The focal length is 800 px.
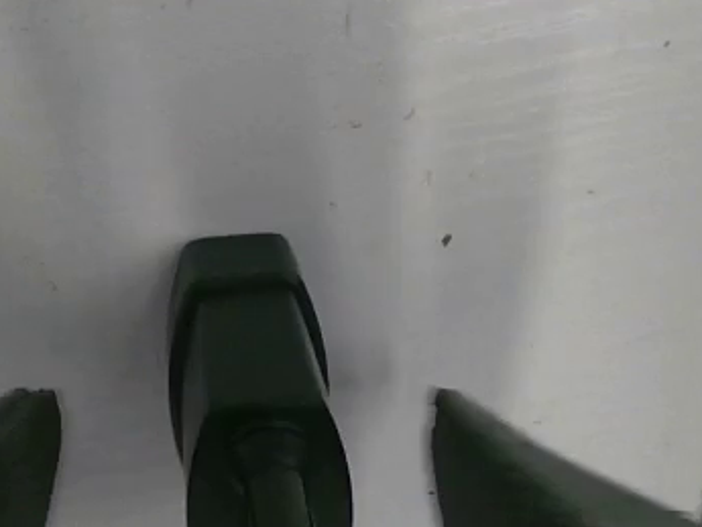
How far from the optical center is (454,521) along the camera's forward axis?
0.130 metres

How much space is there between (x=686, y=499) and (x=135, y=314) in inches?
5.70

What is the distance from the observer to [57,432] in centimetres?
14.2

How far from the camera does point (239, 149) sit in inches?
5.44

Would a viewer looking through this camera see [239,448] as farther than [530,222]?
No

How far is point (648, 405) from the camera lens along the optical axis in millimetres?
187

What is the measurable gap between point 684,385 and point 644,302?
28 mm

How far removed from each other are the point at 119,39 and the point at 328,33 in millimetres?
34

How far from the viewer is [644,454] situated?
7.69 inches

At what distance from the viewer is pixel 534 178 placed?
0.500 feet

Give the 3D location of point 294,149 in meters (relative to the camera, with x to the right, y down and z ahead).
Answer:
(-0.010, -0.020, 0.140)

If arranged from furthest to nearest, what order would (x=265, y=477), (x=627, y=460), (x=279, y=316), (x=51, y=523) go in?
(x=627, y=460)
(x=51, y=523)
(x=279, y=316)
(x=265, y=477)

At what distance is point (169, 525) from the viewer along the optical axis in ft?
0.588

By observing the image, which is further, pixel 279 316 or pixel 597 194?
pixel 597 194

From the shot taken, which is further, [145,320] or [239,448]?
[145,320]

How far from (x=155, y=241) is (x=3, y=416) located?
1.68 inches

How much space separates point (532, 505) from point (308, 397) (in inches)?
1.27

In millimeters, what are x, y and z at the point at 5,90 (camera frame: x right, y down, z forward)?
(-56, -28, 125)

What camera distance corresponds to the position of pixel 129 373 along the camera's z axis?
0.157 meters

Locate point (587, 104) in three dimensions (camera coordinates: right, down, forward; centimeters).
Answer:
(4.1, -2.7, 14.7)

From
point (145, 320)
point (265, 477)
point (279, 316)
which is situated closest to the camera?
point (265, 477)

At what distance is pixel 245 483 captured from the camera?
10.4 centimetres

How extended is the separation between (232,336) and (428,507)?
9.1 centimetres
